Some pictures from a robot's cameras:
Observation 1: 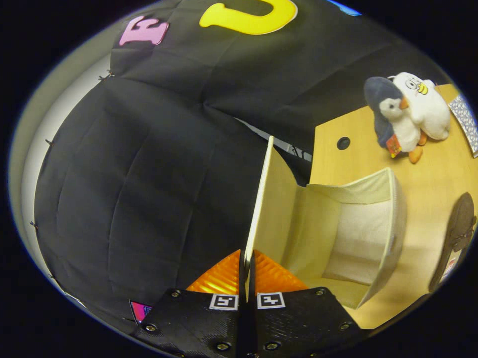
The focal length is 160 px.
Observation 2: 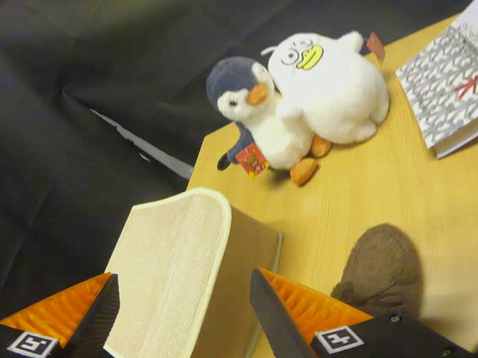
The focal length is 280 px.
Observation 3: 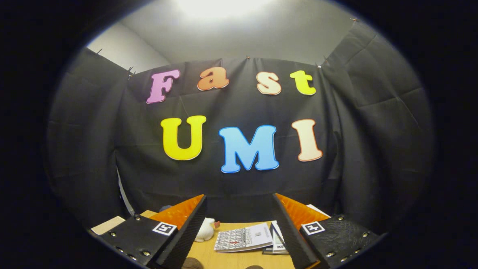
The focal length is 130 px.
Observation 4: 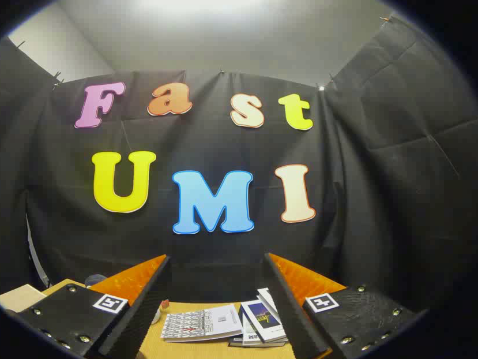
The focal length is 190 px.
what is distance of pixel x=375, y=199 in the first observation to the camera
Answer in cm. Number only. 27.4
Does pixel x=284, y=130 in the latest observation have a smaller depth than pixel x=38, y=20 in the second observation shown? nope
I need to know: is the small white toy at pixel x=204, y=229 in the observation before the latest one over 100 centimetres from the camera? nope
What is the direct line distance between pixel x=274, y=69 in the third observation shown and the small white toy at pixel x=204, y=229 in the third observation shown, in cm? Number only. 140.8
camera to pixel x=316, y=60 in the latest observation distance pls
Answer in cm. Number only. 165.4
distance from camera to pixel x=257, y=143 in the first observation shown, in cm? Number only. 86.7
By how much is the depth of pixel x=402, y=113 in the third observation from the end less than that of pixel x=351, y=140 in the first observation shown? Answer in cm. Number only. 9.0
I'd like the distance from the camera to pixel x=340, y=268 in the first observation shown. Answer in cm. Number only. 28.6
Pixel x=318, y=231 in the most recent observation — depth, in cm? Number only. 90.9
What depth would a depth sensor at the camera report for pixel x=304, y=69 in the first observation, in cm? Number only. 43.3
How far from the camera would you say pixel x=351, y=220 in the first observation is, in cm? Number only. 32.7
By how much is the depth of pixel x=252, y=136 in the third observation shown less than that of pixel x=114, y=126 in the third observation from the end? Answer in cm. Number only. 13.2
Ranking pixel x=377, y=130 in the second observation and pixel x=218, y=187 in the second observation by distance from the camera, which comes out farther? pixel x=218, y=187 in the second observation
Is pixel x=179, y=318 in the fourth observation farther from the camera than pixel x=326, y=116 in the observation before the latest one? nope
